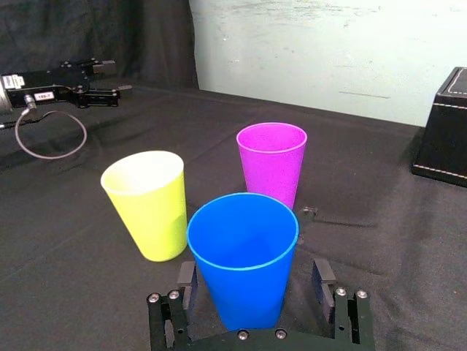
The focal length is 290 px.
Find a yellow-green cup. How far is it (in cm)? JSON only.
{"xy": [147, 203], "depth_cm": 20.5}
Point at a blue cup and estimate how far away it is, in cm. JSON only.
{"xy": [243, 248], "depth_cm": 21.5}
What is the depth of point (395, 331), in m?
0.188
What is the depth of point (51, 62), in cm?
74.0
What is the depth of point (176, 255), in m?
0.255
